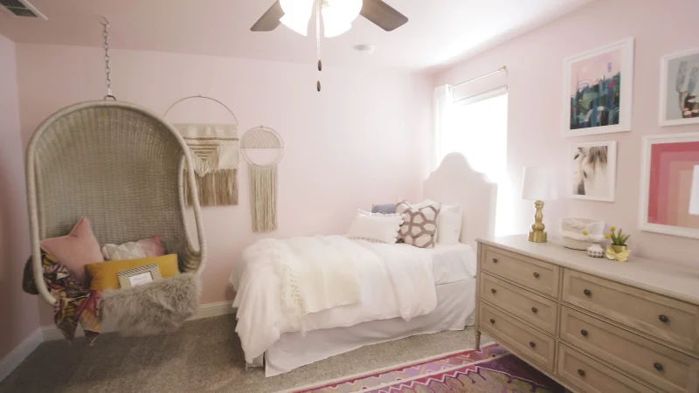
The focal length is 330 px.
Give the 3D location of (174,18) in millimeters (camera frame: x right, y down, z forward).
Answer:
(-1224, -1243, 2277)

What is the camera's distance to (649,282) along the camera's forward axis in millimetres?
1417

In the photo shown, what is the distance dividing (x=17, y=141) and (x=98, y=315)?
1.92 meters

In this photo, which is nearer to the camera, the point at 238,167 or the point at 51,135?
the point at 51,135

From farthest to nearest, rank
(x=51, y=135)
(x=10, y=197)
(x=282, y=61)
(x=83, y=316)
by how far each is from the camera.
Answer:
(x=282, y=61), (x=10, y=197), (x=51, y=135), (x=83, y=316)

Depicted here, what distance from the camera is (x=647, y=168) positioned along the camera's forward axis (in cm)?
186

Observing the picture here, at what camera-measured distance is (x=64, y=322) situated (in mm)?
1654

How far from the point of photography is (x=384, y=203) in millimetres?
3484

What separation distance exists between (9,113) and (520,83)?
159 inches

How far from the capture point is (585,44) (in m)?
2.20

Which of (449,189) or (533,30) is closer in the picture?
(533,30)

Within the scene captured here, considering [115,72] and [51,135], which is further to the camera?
[115,72]

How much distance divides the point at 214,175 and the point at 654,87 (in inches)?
129

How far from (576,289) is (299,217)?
247cm

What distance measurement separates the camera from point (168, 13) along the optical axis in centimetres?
220

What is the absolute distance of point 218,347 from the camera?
2.53 meters

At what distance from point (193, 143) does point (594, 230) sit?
10.6 feet

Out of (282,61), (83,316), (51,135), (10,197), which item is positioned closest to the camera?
(83,316)

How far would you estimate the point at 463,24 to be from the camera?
8.05ft

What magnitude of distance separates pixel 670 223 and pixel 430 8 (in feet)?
6.22

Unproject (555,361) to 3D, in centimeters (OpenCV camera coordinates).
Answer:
(113, 90, 179)

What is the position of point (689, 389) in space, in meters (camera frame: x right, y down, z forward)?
(1.32, 0.75, 1.27)

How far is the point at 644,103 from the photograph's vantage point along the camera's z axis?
1.89 meters
